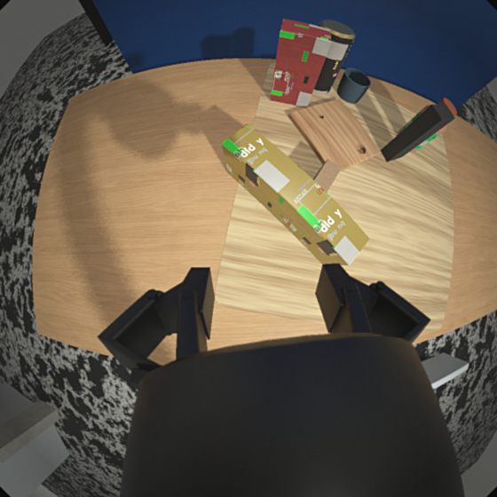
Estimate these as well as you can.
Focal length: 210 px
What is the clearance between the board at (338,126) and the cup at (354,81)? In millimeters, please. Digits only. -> 14
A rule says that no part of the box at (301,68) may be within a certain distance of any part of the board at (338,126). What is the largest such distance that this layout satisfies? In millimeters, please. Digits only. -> 5
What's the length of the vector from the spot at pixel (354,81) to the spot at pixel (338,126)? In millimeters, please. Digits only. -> 126
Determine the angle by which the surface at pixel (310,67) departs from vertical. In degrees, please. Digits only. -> 0
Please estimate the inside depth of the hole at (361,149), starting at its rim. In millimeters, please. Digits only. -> 9
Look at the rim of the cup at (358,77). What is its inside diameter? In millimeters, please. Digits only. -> 46
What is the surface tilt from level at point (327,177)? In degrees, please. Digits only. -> 0
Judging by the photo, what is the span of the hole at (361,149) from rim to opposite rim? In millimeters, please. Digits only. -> 18
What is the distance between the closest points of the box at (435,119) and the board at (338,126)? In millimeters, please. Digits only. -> 11
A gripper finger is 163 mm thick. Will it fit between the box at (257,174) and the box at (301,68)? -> no
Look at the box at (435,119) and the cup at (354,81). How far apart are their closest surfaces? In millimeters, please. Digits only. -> 99
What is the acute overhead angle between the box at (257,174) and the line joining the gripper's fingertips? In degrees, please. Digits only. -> 46
